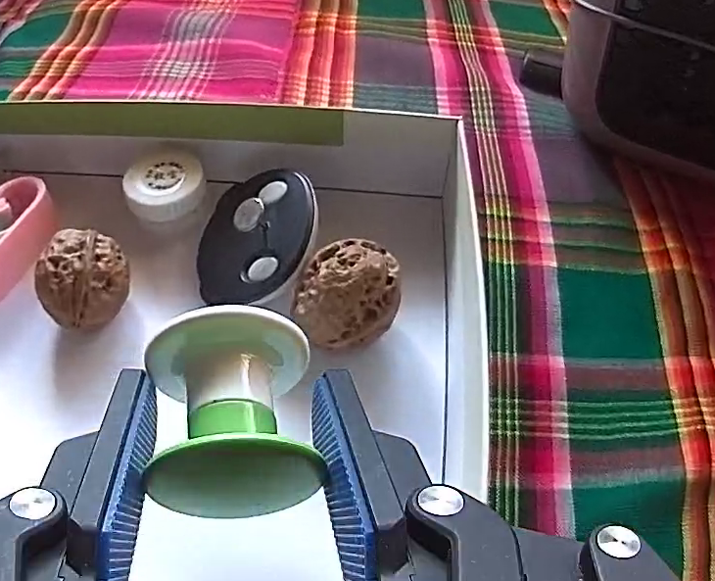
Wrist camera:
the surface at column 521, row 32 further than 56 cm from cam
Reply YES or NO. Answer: NO
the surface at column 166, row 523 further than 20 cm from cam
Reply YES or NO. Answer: NO
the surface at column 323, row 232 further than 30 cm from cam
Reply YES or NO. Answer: NO
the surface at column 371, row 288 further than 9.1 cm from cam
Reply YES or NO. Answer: YES
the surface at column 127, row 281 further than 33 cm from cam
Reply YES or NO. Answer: NO
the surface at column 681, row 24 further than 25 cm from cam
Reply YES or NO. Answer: NO
